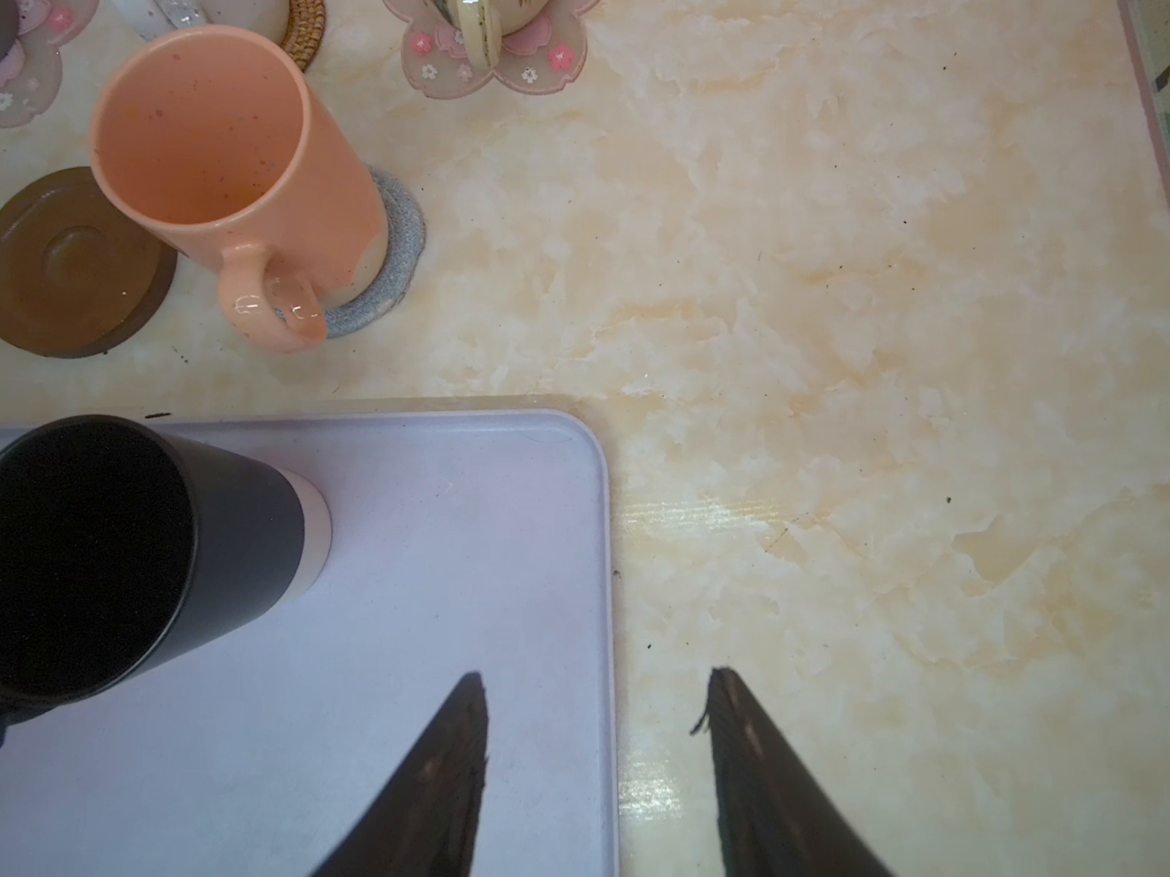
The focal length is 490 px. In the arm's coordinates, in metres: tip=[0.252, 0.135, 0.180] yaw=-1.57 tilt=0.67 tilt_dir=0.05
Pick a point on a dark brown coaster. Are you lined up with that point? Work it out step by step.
Dark brown coaster: pixel (71, 266)
Spot straight below the gripper: (602, 592)
Gap right in the picture: about -0.313 m
Gap up in the picture: about 0.175 m
Picture right, in the arm's axes = (cos(yaw), sin(yaw)) = (cos(-1.57), sin(-1.57)) = (0.001, -1.000)
Picture up, in the arm's axes = (-sin(yaw), cos(yaw)) = (1.000, 0.001)
Move = gap right * picture right + gap up * picture up = -0.313 * (0.001, -1.000) + 0.175 * (1.000, 0.001) = (0.175, 0.313) m
Goal = tip + move = (0.252, 0.135) + (0.175, 0.313) = (0.427, 0.448) m
Distance to move = sqrt(0.175^2 + 0.313^2) = 0.359 m
Lined up (within 0.02 m)? 0.359 >= 0.02, so no
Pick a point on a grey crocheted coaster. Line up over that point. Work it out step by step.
Grey crocheted coaster: pixel (395, 243)
Spot straight below the gripper: (602, 592)
Gap right in the picture: about -0.120 m
Gap up in the picture: about 0.185 m
Picture right, in the arm's axes = (cos(yaw), sin(yaw)) = (cos(-1.57), sin(-1.57)) = (0.001, -1.000)
Picture up, in the arm's axes = (-sin(yaw), cos(yaw)) = (1.000, 0.001)
Move = gap right * picture right + gap up * picture up = -0.120 * (0.001, -1.000) + 0.185 * (1.000, 0.001) = (0.185, 0.120) m
Goal = tip + move = (0.252, 0.135) + (0.185, 0.120) = (0.437, 0.255) m
Distance to move = sqrt(0.185^2 + 0.120^2) = 0.221 m
Already lined up (within 0.02 m)? 0.221 >= 0.02, so no
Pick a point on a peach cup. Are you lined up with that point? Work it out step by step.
Peach cup: pixel (228, 153)
Spot straight below the gripper: (602, 592)
Gap right in the picture: about -0.188 m
Gap up in the picture: about 0.207 m
Picture right, in the arm's axes = (cos(yaw), sin(yaw)) = (cos(-1.57), sin(-1.57)) = (0.001, -1.000)
Picture up, in the arm's axes = (-sin(yaw), cos(yaw)) = (1.000, 0.001)
Move = gap right * picture right + gap up * picture up = -0.188 * (0.001, -1.000) + 0.207 * (1.000, 0.001) = (0.207, 0.188) m
Goal = tip + move = (0.252, 0.135) + (0.207, 0.188) = (0.459, 0.323) m
Distance to move = sqrt(0.207^2 + 0.188^2) = 0.280 m
Lined up (within 0.02 m)? 0.280 >= 0.02, so no
